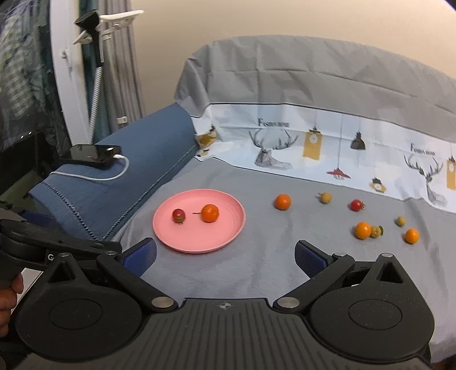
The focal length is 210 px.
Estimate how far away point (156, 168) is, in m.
0.549
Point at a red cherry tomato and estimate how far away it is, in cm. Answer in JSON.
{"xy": [178, 215], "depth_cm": 45.8}
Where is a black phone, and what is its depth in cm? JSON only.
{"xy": [95, 153], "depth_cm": 41.2}
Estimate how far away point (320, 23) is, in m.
0.601
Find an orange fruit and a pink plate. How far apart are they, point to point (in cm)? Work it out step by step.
Orange fruit: at (210, 213), depth ≈ 45.6 cm
Pink plate: at (222, 239), depth ≈ 42.6 cm
Difference across the image ≈ 5.7 cm
Depth difference = 45.6 − 42.6 = 3.0 cm
Distance = √(difference across the image² + depth difference²) = √(5.7² + 3.0²) = 6.4 cm
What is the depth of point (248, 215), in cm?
49.5
